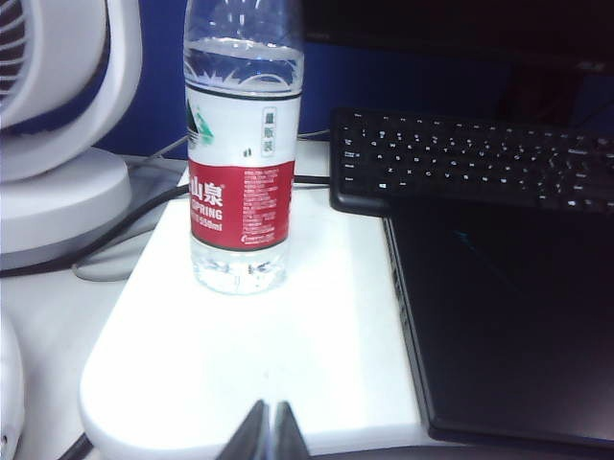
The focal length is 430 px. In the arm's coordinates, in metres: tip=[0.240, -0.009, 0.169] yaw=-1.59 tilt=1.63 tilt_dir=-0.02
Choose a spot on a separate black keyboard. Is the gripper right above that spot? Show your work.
Separate black keyboard: at (390, 155)
Spot straight below the gripper: below the picture
Gap right in the picture ≈ 0.087 m
Gap up in the picture ≈ 0.363 m
Picture right, in the arm's axes = (cos(yaw), sin(yaw)) = (cos(-1.59), sin(-1.59)) = (-0.019, -1.000)
Picture up, in the arm's axes = (-sin(yaw), cos(yaw)) = (1.000, -0.019)
Move = gap right × picture right + gap up × picture up = 0.087 × (-0.019, -1.000) + 0.363 × (1.000, -0.019) = (0.361, -0.094) m
New position = tip + move = (0.240, -0.009) + (0.361, -0.094) = (0.601, -0.103) m
Length of the move = √(0.361² + (-0.094)²) = 0.373 m
Lined up (within 0.02 m)? 0.373 ≥ 0.02, so no
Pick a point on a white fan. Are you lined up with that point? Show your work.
White fan: at (64, 187)
Spot straight below the gripper: below the picture
Gap right in the picture ≈ -0.208 m
Gap up in the picture ≈ 0.293 m
Picture right, in the arm's axes = (cos(yaw), sin(yaw)) = (cos(-1.59), sin(-1.59)) = (-0.019, -1.000)
Picture up, in the arm's axes = (-sin(yaw), cos(yaw)) = (1.000, -0.019)
Move = gap right × picture right + gap up × picture up = -0.208 × (-0.019, -1.000) + 0.293 × (1.000, -0.019) = (0.297, 0.202) m
New position = tip + move = (0.240, -0.009) + (0.297, 0.202) = (0.537, 0.193) m
Length of the move = √(0.297² + 0.202²) = 0.359 m
Lined up (within 0.02 m)? 0.359 ≥ 0.02, so no
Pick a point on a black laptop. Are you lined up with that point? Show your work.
Black laptop: at (506, 287)
Spot straight below the gripper: below the picture
Gap right in the picture ≈ 0.143 m
Gap up in the picture ≈ 0.180 m
Picture right, in the arm's axes = (cos(yaw), sin(yaw)) = (cos(-1.59), sin(-1.59)) = (-0.019, -1.000)
Picture up, in the arm's axes = (-sin(yaw), cos(yaw)) = (1.000, -0.019)
Move = gap right × picture right + gap up × picture up = 0.143 × (-0.019, -1.000) + 0.180 × (1.000, -0.019) = (0.177, -0.146) m
New position = tip + move = (0.240, -0.009) + (0.177, -0.146) = (0.417, -0.155) m
Length of the move = √(0.177² + (-0.146)²) = 0.229 m
Lined up (within 0.02 m)? 0.229 ≥ 0.02, so no
